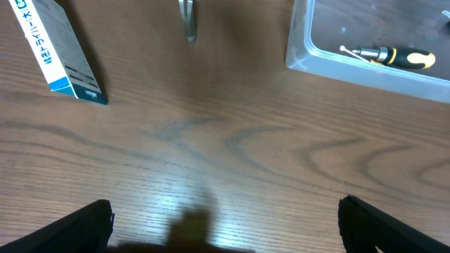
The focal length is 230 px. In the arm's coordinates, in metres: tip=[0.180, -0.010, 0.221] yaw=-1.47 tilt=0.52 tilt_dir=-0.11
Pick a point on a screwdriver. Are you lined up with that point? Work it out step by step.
Screwdriver: at (406, 58)
Where the gripper would land: (206, 159)
Gap right in the image: about 0.300 m
Gap up in the image: about 0.155 m
Image right, in the arm's axes = (cos(yaw), sin(yaw)) = (cos(-1.47), sin(-1.47)) = (0.101, -0.995)
Image up, in the arm's axes = (-sin(yaw), cos(yaw)) = (0.995, 0.101)
Move = gap right * image right + gap up * image up = 0.300 * (0.101, -0.995) + 0.155 * (0.995, 0.101) = (0.185, -0.283) m
Target = tip + move = (0.180, -0.010) + (0.185, -0.283) = (0.365, -0.293) m
Distance to move = sqrt(0.185^2 + (-0.283)^2) = 0.338 m
Lined up (within 0.02 m)? 0.338 >= 0.02, so no
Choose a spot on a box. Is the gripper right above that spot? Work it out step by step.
Box: at (41, 15)
Where the gripper would land: (206, 159)
Gap right in the image: about -0.185 m
Gap up in the image: about 0.161 m
Image right, in the arm's axes = (cos(yaw), sin(yaw)) = (cos(-1.47), sin(-1.47)) = (0.101, -0.995)
Image up, in the arm's axes = (-sin(yaw), cos(yaw)) = (0.995, 0.101)
Move = gap right * image right + gap up * image up = -0.185 * (0.101, -0.995) + 0.161 * (0.995, 0.101) = (0.142, 0.200) m
Target = tip + move = (0.180, -0.010) + (0.142, 0.200) = (0.322, 0.190) m
Distance to move = sqrt(0.142^2 + 0.200^2) = 0.245 m
Lined up (within 0.02 m)? 0.245 >= 0.02, so no
